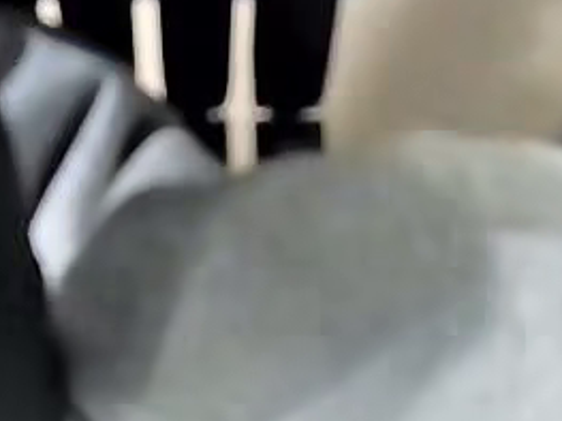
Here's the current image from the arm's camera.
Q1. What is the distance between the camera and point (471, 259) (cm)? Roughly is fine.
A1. 13 cm

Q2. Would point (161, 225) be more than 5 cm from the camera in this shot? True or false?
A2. true

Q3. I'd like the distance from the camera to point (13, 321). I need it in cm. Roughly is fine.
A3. 8 cm

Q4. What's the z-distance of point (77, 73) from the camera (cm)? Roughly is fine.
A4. 10 cm

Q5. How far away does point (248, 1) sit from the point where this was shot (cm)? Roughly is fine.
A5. 11 cm

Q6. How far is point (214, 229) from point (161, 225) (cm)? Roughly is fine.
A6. 1 cm

